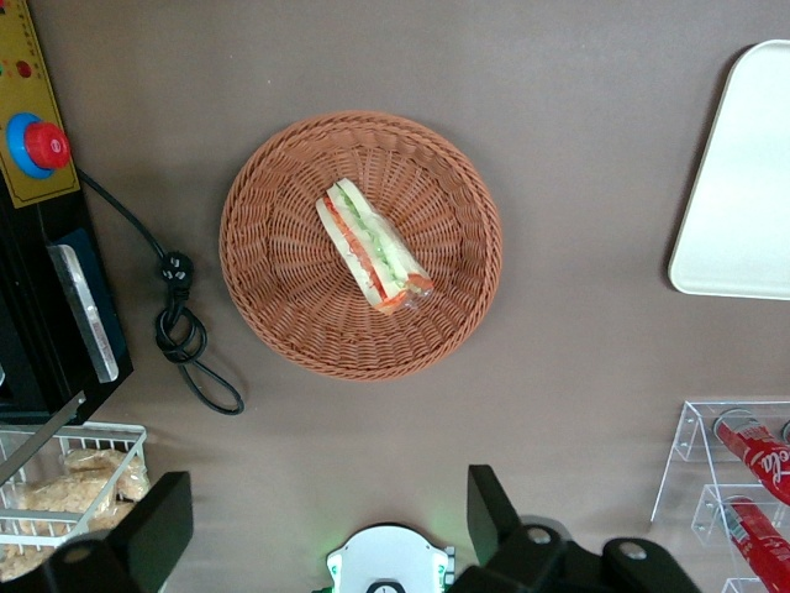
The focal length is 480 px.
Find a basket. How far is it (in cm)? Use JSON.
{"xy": [294, 290], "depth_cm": 56.0}
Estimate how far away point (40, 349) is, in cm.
44.2
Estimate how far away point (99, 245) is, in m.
0.549
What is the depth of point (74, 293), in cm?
46.0
